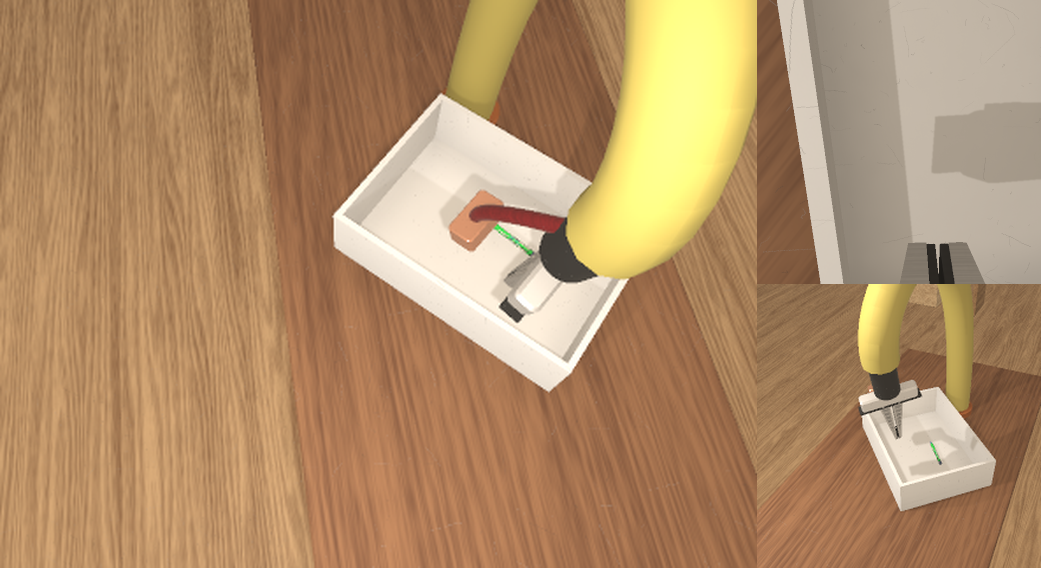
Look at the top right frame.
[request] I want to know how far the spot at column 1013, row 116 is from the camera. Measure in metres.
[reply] 0.218 metres
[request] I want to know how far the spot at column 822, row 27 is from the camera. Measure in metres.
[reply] 0.194 metres
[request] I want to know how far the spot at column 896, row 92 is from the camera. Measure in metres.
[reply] 0.206 metres
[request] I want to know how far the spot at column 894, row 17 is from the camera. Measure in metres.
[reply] 0.198 metres
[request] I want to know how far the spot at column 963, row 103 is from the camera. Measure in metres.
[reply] 0.212 metres
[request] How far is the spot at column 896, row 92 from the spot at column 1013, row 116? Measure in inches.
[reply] 2.7 inches
